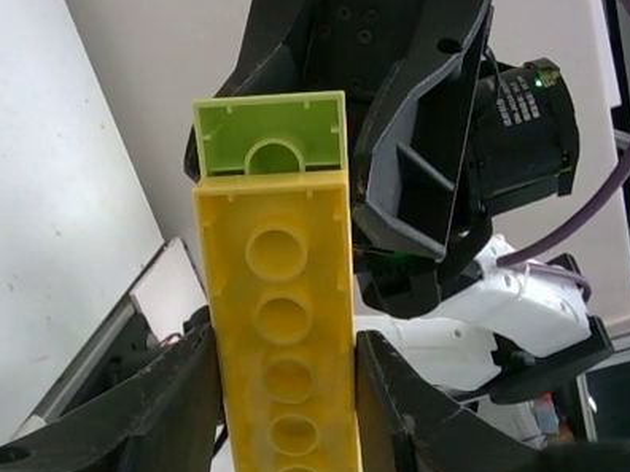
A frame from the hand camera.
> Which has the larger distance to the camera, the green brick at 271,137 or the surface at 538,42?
the surface at 538,42
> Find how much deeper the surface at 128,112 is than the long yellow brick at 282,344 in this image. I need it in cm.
58.3 cm
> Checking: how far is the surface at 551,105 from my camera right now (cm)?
28.0 cm
